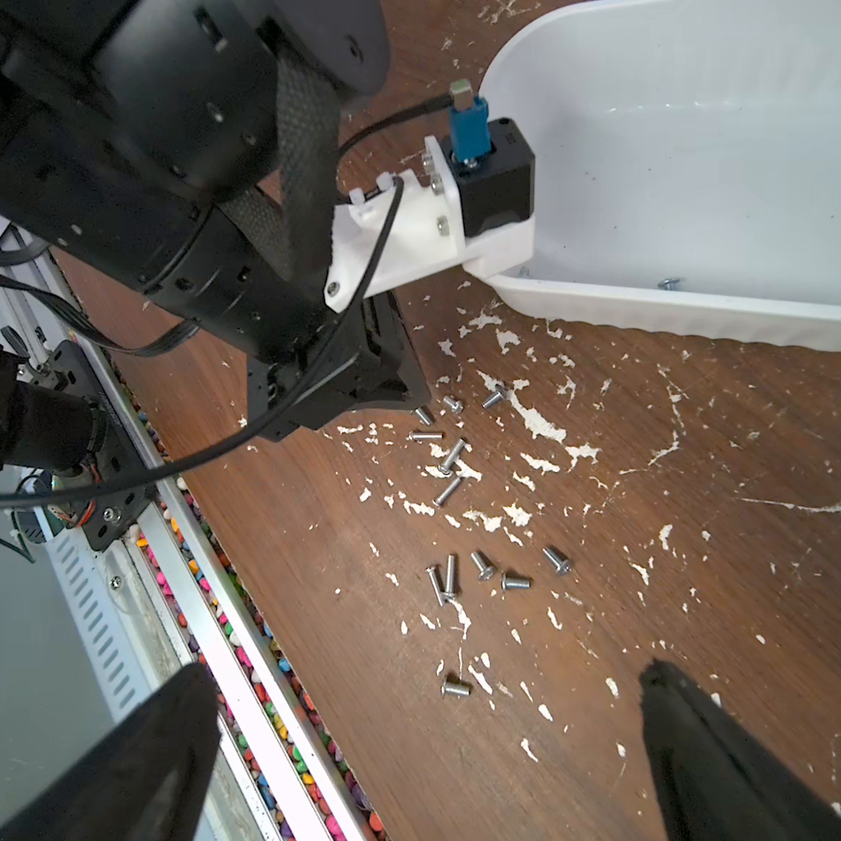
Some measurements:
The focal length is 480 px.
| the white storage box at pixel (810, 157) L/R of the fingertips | right |
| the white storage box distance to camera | 27 centimeters |
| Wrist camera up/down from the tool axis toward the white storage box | up |
